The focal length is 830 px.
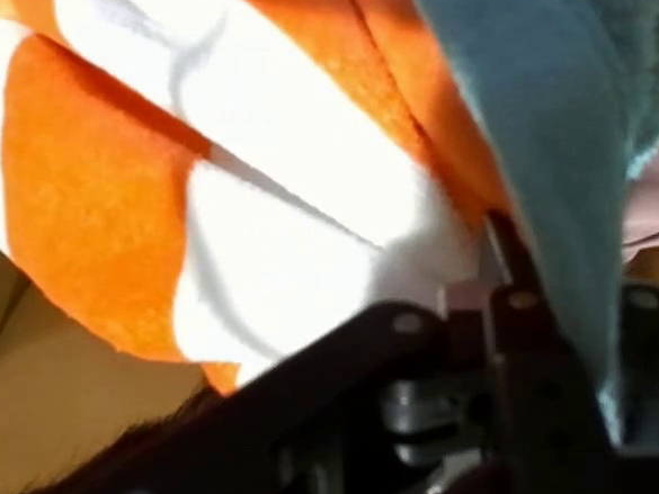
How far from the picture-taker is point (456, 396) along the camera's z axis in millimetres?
123

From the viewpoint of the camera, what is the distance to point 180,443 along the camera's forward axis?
3.86 inches

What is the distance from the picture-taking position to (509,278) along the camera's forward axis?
0.139 meters

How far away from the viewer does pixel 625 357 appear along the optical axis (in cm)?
11.8

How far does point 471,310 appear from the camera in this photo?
13.3 cm

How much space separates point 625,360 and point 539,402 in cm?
3.0

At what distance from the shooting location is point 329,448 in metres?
0.106

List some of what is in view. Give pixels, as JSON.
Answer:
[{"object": "towel", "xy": [555, 68]}]

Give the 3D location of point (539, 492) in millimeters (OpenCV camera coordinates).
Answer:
(20, 24, 80)

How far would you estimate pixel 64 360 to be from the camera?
0.927 m

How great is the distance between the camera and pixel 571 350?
113 mm

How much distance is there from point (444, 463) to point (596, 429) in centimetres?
3.9

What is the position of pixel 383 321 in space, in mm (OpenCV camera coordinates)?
(8, 11, 121)
